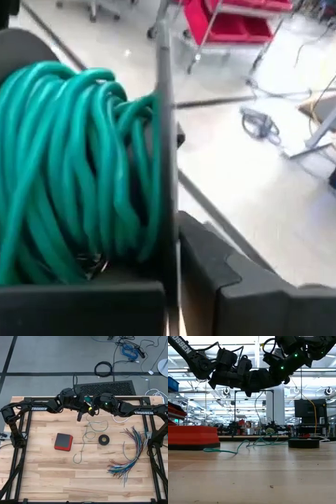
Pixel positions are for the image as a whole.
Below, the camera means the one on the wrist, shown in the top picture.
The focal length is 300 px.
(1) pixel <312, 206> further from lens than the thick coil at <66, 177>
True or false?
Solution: True.
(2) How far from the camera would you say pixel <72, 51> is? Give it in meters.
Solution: It's roughly 2.419 m from the lens.
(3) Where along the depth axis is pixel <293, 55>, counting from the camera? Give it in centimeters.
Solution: Approximately 456.7 cm.
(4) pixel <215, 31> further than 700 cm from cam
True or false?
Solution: False.
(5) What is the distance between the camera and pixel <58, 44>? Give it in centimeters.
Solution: The camera is 243.9 cm from pixel <58, 44>.
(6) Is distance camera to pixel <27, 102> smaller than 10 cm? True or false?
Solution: True.
